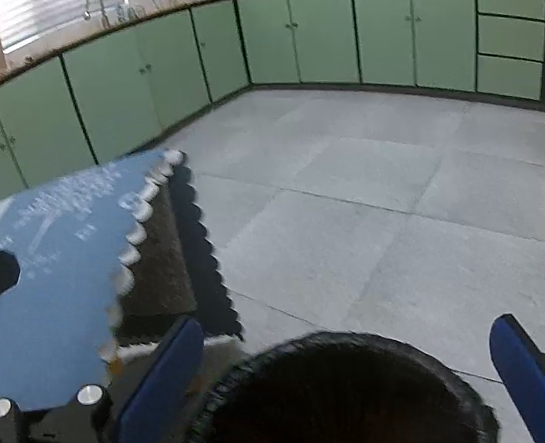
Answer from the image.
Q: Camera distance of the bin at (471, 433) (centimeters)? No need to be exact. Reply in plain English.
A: Maybe 29 cm.
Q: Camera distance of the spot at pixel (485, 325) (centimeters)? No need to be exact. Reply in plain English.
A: Maybe 68 cm.
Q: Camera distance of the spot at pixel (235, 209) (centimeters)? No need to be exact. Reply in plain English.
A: Maybe 132 cm.
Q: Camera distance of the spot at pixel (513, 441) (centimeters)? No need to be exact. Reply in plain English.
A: Maybe 46 cm.
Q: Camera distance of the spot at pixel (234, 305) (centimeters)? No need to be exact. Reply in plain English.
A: Maybe 94 cm.
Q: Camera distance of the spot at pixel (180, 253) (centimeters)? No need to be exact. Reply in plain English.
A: Maybe 66 cm.
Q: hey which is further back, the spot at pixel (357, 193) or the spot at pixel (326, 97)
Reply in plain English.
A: My answer is the spot at pixel (326, 97).
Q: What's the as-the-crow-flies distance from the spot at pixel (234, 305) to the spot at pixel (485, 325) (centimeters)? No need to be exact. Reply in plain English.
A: Around 62 cm.
